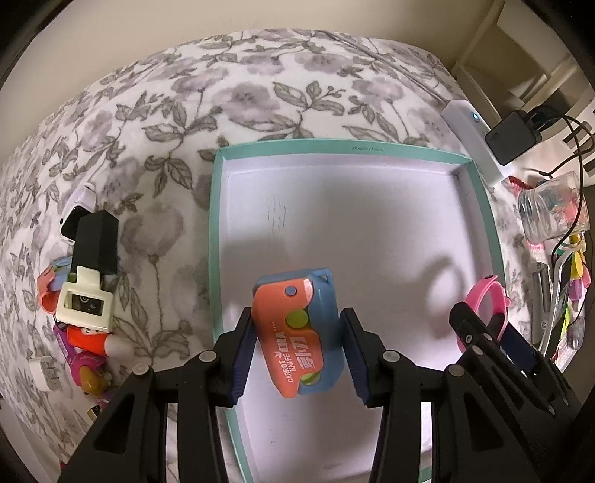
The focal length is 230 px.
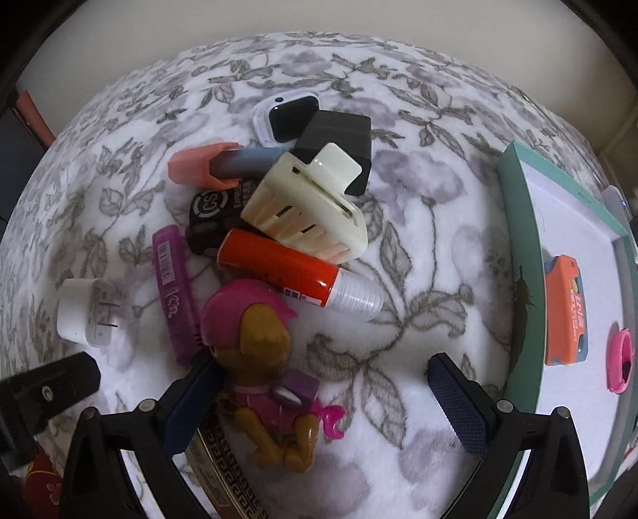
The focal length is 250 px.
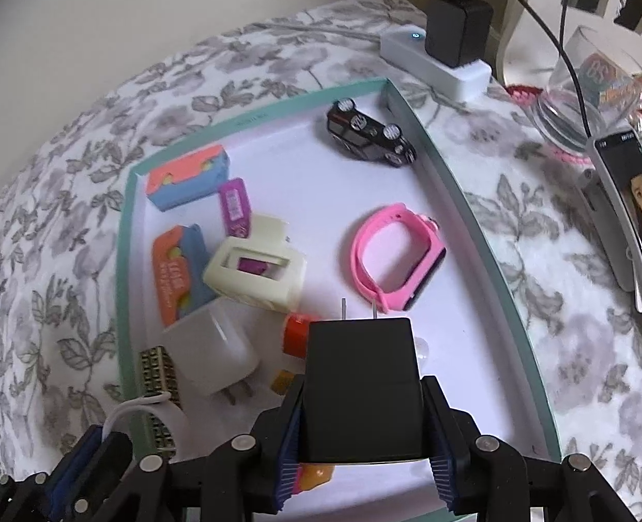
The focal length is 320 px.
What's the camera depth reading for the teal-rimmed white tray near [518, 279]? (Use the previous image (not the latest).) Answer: The depth is 4.4 inches.
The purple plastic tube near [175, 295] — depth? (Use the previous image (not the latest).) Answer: Around 4.3 inches.
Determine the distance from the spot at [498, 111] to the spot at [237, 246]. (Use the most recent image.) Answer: About 9.8 inches.
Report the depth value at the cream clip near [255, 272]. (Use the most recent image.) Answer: 6.8 inches or so.
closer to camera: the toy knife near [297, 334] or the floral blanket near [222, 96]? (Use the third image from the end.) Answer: The toy knife is closer to the camera.
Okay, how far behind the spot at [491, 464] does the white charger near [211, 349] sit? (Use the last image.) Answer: The white charger near [211, 349] is 3.7 inches farther back.
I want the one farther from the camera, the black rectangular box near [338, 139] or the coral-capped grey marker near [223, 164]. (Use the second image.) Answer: I think the black rectangular box.
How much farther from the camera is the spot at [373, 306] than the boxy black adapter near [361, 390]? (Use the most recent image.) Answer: 3.1 inches, approximately.
